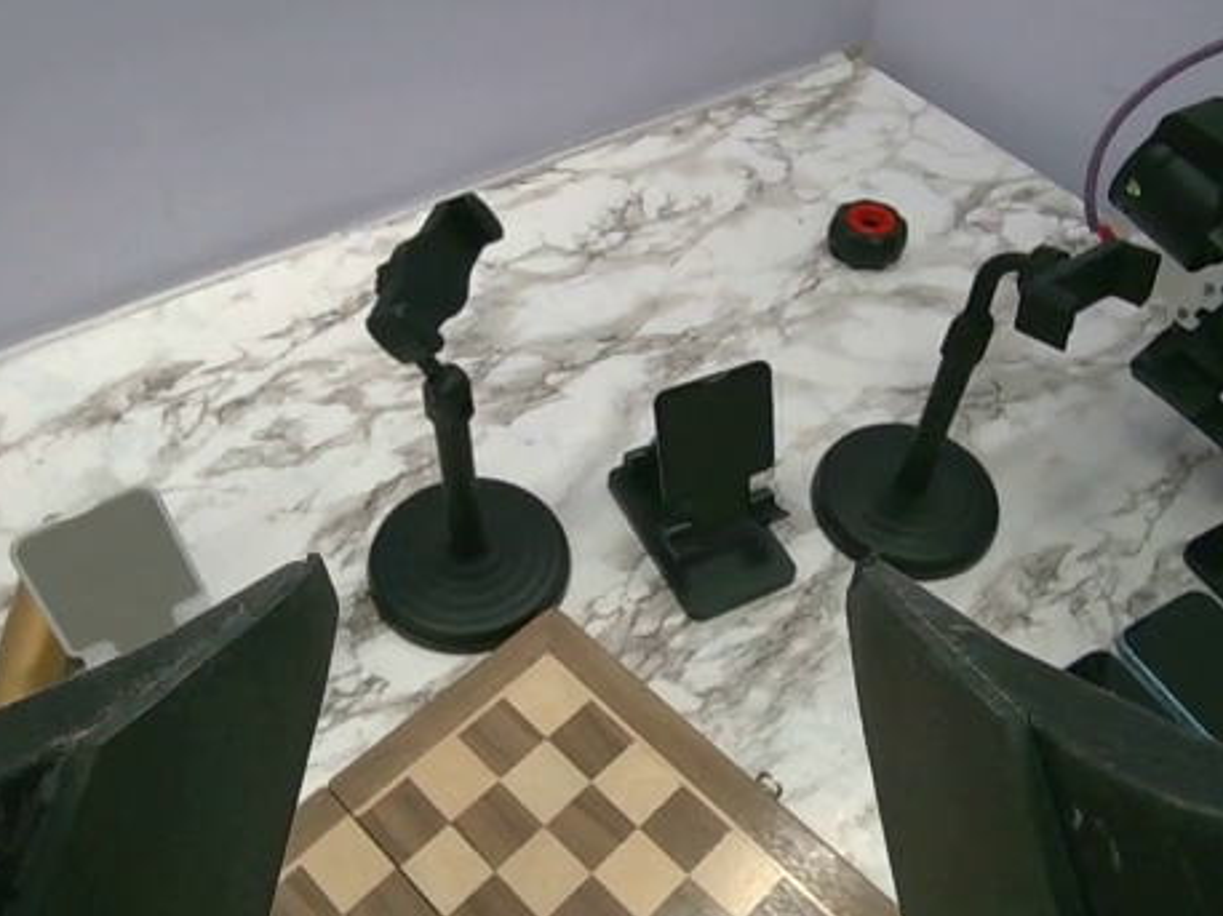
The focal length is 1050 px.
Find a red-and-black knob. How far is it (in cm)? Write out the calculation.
Position in the image: (869, 231)
Edges: (829, 235), (906, 235)
Size in pixels = 906 - 829 = 77 px
Physical size ≈ 5.7 cm
Depth = focal length · physical size / size in pixels = 1050 · 5.7 / 77 = 77.7 cm
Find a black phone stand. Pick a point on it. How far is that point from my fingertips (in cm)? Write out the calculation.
Where the fingertips would meet: pixel (589, 591), depth ≈ 14.9 cm
Black phone stand: pixel (695, 511), depth ≈ 56.7 cm
Forward = object depth - fingertip depth = 56.7 - 14.9 = 41.8 cm
Right of the fingertips ≈ 3.9 cm
Down from the fingertips ≈ 1.0 cm
Total distance = √(forward² + right² + down²) = √(41.8² + 3.9² + 1.0²) = 42.0 cm
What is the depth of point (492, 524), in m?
0.593
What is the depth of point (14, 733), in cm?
8.6
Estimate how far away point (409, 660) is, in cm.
55.3
